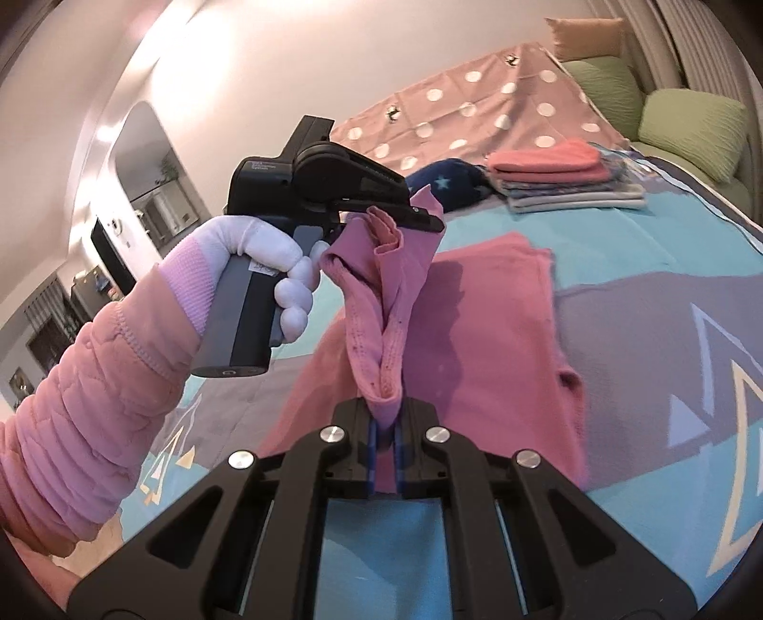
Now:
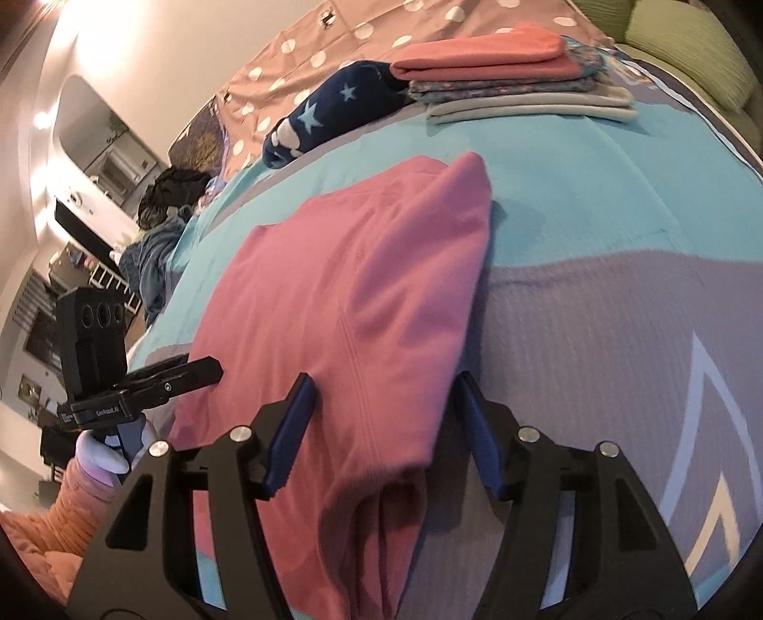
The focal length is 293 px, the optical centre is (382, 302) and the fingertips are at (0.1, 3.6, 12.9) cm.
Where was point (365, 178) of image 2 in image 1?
[471, 245]
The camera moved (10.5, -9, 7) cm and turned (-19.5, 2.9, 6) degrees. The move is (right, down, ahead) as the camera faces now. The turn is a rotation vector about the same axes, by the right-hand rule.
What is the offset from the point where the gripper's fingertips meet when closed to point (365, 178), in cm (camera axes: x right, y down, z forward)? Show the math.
Match in image 1: (471, 245)
Lens distortion: too large to triangulate
Estimated depth: about 25.7 cm
Right of the camera: about -1.6 cm
Down from the camera: about -11.6 cm
Offset = (right, down, depth) - fingertips = (-1.6, -11.6, 25.7) - (0.1, 3.6, 12.9) = (-1.7, -15.2, 12.8) cm
Between the fingers? no
